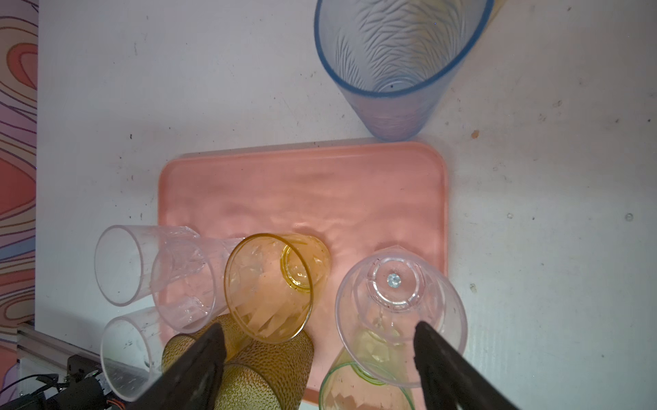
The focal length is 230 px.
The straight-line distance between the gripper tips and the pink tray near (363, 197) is 177 mm.
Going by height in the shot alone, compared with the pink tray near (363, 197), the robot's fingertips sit lower.
